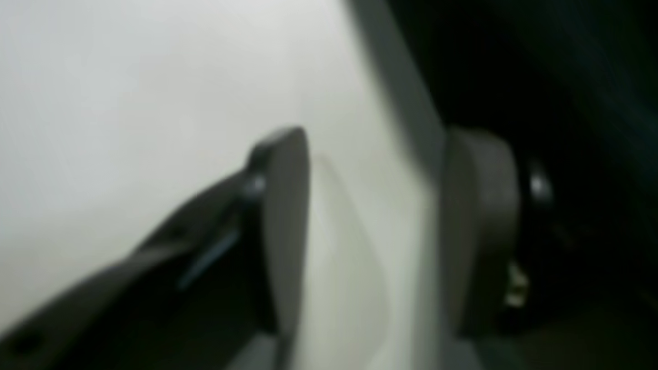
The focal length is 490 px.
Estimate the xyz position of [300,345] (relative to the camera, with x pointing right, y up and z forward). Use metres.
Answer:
(-0.006, -0.037, 0.115)

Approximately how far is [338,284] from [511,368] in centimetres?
4.7

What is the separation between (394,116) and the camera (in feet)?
0.39

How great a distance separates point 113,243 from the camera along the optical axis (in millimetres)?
114

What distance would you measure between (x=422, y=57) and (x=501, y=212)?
0.05 metres

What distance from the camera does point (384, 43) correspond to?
119 mm

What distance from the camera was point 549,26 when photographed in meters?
0.11

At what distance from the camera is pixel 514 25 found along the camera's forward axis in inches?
4.36

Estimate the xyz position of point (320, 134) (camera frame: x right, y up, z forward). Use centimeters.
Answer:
(-0.2, 1.2, 11.7)

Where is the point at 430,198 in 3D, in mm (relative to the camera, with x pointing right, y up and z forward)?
(25, -3, 117)

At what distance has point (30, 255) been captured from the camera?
115 millimetres

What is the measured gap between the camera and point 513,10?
111mm

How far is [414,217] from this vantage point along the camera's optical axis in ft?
0.38

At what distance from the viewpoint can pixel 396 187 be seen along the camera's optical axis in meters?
0.12
